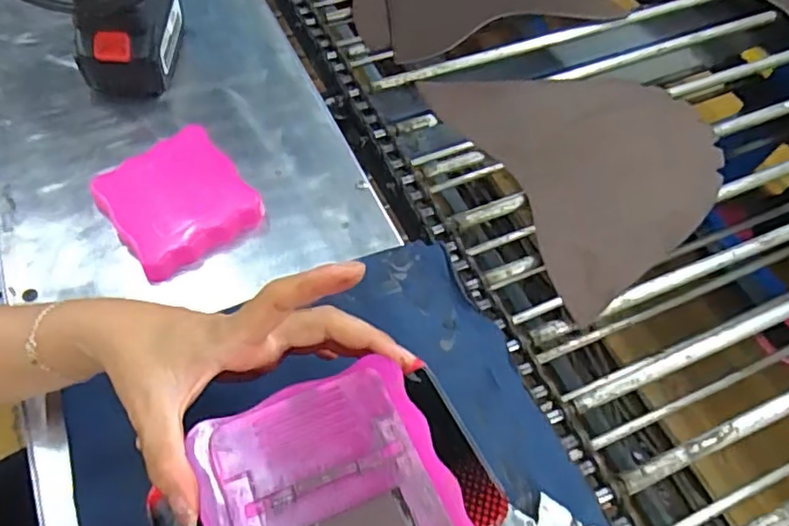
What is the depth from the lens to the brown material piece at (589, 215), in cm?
56.8
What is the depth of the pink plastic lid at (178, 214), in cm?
48.6
